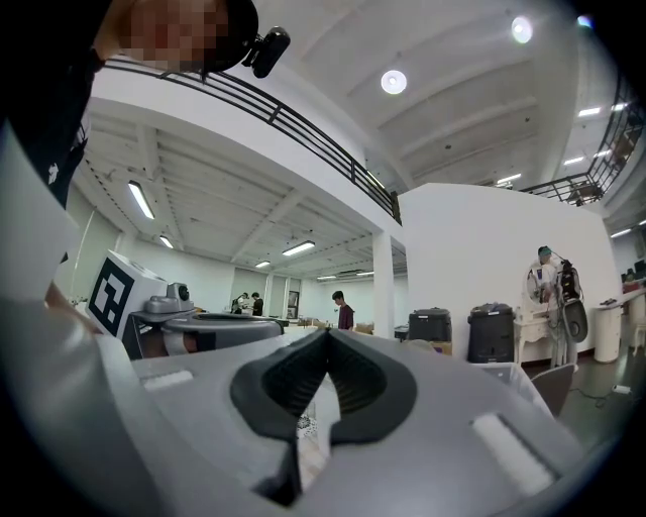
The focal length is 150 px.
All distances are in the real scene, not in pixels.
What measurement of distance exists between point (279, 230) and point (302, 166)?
185.0cm

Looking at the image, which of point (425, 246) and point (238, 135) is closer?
point (238, 135)

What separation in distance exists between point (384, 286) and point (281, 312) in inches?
198.62

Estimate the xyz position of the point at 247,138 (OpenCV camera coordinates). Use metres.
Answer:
(-0.708, -1.043, 1.080)

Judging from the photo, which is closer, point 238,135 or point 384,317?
point 238,135

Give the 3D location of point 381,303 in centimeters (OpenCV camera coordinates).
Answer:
(80.7, 72.3, 213.3)

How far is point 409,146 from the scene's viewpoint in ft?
14.12

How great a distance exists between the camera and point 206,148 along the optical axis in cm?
118.7

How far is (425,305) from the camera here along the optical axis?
235.1cm

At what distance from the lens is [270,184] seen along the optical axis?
5.911 feet

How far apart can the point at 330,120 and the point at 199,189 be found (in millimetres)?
2965

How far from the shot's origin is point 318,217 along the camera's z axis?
2568mm

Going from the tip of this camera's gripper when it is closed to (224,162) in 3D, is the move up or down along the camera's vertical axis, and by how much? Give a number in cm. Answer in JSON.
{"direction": "up", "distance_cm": 112.3}

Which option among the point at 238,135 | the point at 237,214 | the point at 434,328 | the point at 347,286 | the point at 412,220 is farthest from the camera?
the point at 347,286

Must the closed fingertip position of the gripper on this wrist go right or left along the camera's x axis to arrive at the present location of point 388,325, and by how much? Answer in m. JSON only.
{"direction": "right", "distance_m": 0.874}

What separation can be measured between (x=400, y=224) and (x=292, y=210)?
2389 mm

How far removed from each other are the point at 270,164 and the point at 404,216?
2.97 meters

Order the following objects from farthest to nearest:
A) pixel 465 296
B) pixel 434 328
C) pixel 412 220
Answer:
pixel 412 220
pixel 465 296
pixel 434 328

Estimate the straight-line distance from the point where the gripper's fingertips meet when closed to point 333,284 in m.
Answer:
6.87

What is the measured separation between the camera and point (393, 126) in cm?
376.5

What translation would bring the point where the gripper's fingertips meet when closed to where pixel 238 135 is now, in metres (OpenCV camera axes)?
(-0.766, -1.100, 0.917)

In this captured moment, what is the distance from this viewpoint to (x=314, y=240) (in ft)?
11.70

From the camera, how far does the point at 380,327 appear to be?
201.6cm

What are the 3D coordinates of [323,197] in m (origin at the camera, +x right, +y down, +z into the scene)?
(-0.038, -0.675, 1.719)

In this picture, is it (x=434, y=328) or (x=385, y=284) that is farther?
(x=385, y=284)

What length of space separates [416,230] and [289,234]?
2.71m

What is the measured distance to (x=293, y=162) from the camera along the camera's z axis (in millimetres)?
1390
